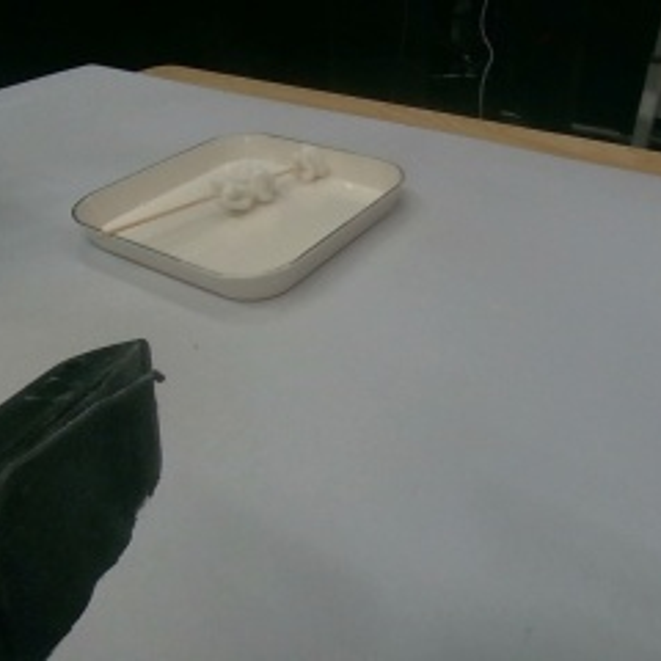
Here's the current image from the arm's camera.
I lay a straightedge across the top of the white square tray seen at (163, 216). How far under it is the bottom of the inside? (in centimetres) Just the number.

1.7

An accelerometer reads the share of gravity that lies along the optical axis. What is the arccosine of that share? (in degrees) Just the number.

52

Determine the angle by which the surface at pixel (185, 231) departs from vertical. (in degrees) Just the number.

90

